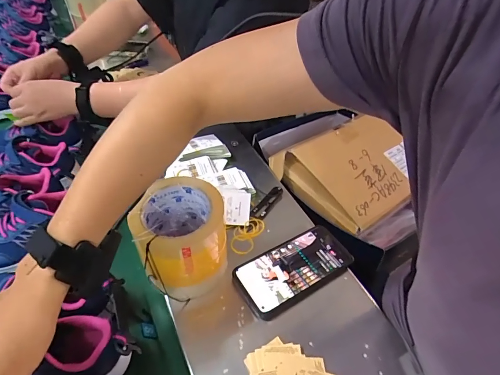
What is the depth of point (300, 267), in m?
0.439
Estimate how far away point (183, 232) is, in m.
0.354
